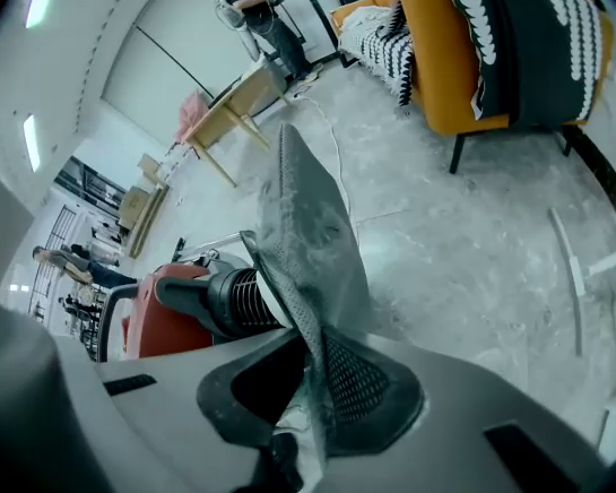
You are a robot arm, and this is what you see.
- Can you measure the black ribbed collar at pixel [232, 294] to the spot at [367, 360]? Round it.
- 10 centimeters
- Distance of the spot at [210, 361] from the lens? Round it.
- 6 centimeters
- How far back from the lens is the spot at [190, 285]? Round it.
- 12 centimeters
